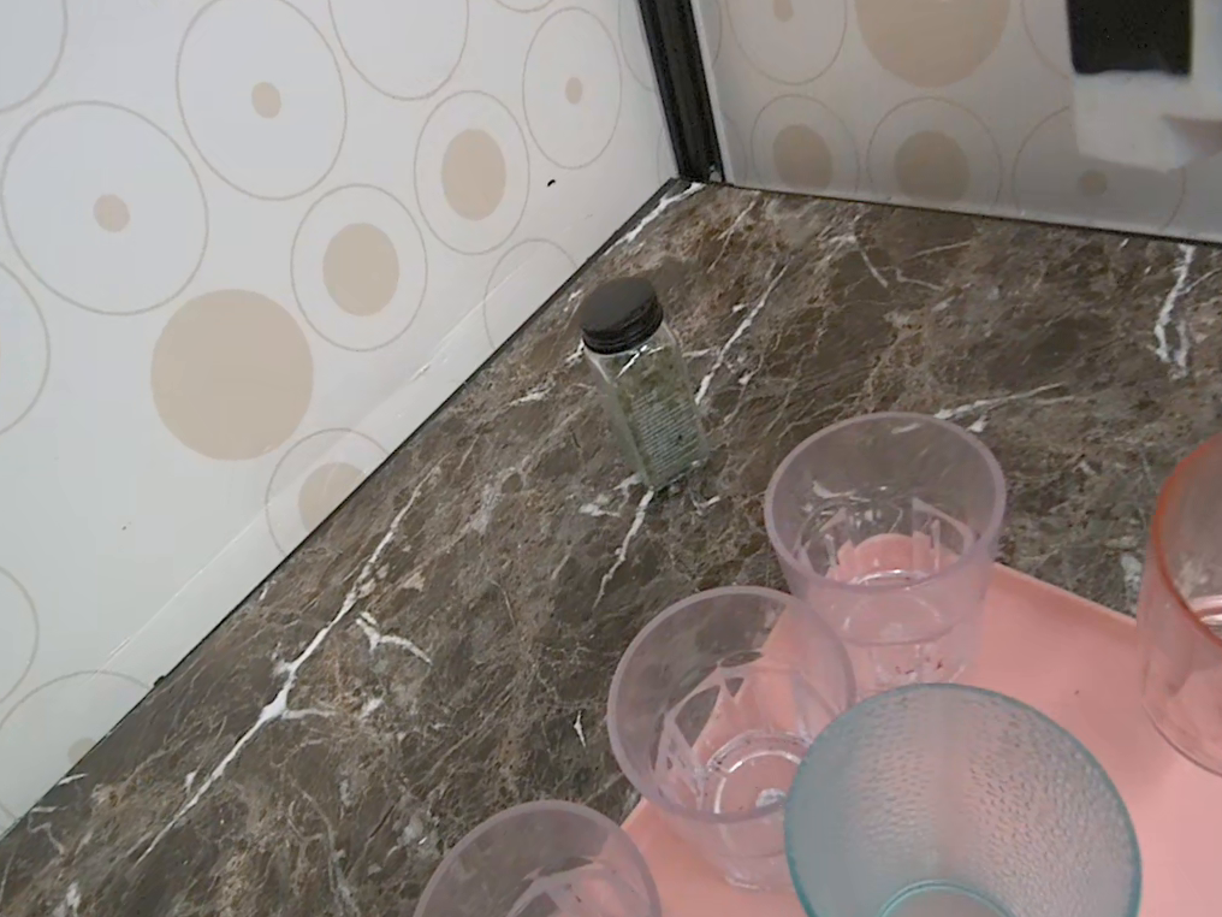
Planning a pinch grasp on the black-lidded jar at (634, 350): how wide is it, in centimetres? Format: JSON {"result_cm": 4.8}
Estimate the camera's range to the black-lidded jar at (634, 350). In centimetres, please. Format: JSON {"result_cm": 40.9}
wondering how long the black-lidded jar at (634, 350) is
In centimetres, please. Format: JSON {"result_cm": 11.1}
